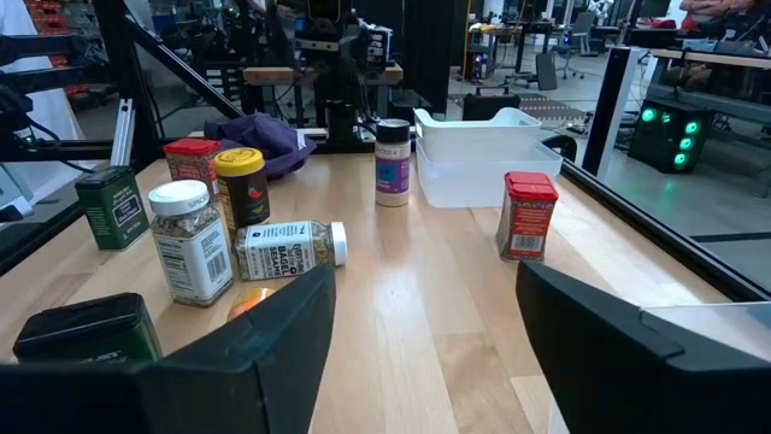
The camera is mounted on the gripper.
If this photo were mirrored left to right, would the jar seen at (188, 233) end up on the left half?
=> no
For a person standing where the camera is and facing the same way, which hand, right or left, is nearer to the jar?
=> left
